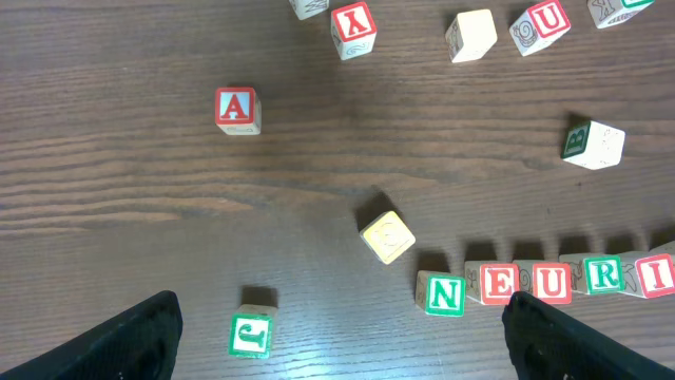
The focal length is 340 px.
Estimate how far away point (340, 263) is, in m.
0.29
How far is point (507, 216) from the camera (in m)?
0.30
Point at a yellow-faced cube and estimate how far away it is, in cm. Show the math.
Position in the image: (387, 236)
Opposite edges: (375, 220), (401, 253)
Apparent size = √((401 − 375)² + (253 − 220)²) = 42 px
Actual size ≈ 3.2 cm
Depth = focal length × actual size ÷ apparent size = 340 × 3.2 ÷ 42 = 25.9 cm
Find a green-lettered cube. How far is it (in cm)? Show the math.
Position in the image: (439, 291)
Opposite edges: (415, 291), (464, 296)
Apparent size = √((464 − 415)² + (296 − 291)²) = 49 px
Actual size ≈ 3.7 cm
Depth = focal length × actual size ÷ apparent size = 340 × 3.7 ÷ 49 = 25.7 cm
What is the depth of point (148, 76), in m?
0.29
